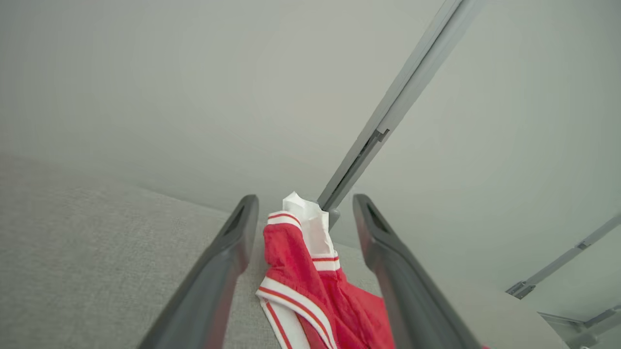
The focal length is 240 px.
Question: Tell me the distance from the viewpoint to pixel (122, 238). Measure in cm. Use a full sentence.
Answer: The camera is separated from pixel (122, 238) by 21.9 centimeters.

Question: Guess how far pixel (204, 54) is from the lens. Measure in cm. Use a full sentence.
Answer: The range from the camera to pixel (204, 54) is 43.9 centimeters.

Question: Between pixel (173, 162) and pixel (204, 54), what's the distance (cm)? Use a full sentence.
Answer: The vector from pixel (173, 162) to pixel (204, 54) has a length of 25.6 centimeters.

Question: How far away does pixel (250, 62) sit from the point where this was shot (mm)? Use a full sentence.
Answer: The z-distance from the camera to pixel (250, 62) is 455 millimeters.

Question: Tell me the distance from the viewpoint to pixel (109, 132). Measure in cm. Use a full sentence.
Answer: The z-distance from the camera to pixel (109, 132) is 50.3 centimeters.

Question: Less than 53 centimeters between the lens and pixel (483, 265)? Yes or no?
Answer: no

